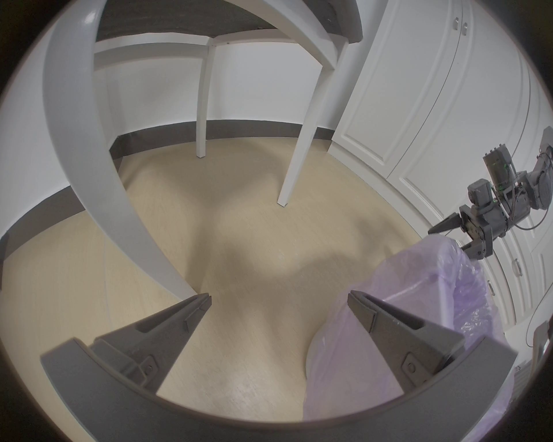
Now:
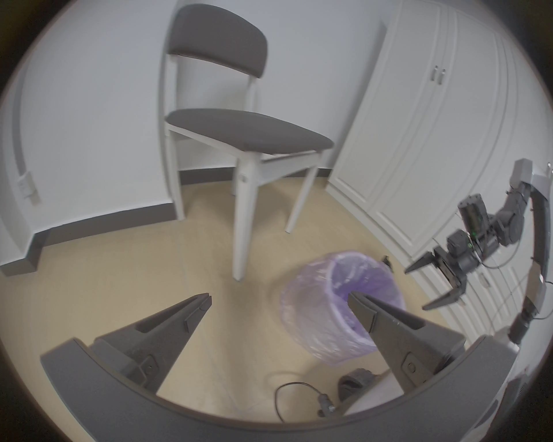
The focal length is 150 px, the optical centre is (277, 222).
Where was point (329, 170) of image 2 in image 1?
[332, 131]
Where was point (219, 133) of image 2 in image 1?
moved
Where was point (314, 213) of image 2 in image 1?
[318, 178]
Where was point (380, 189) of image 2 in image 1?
[403, 148]
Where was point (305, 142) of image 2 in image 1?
out of view
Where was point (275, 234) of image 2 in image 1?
[261, 210]
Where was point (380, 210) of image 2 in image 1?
[404, 176]
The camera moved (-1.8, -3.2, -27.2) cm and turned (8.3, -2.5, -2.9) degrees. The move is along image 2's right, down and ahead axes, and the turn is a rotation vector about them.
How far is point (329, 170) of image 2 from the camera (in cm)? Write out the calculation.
In image 1: (332, 131)
Lens distortion: too large to triangulate
Depth ≈ 136.4 cm
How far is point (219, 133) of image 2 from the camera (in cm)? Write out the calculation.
In image 1: it moved, so can't triangulate
Depth ≈ 20.6 cm
